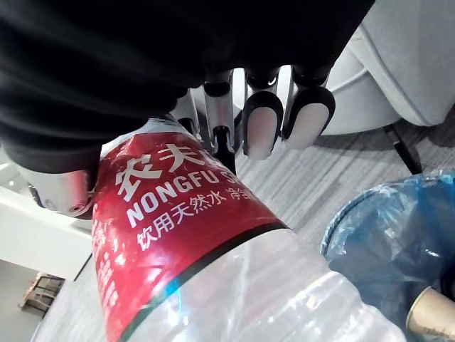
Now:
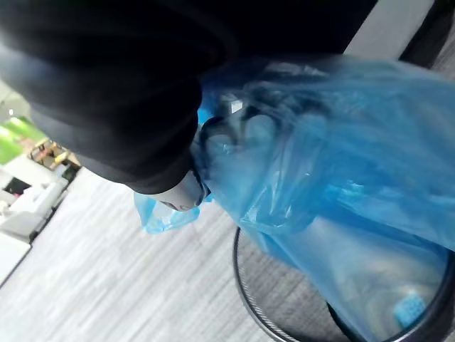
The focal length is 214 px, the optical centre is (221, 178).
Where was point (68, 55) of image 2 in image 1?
on the gripper
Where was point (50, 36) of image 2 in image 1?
on the gripper
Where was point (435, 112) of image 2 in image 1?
out of view
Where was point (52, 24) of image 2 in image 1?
on the gripper
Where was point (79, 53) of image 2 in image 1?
on the gripper
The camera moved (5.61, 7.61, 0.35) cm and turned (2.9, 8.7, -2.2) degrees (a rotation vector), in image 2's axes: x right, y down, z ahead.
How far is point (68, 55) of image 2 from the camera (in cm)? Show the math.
Match in image 1: it moves with the camera, so can't triangulate
Depth by eye ≈ 9.2 cm
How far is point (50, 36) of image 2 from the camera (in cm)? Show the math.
Match in image 1: it moves with the camera, so can't triangulate
Depth by eye ≈ 8.6 cm
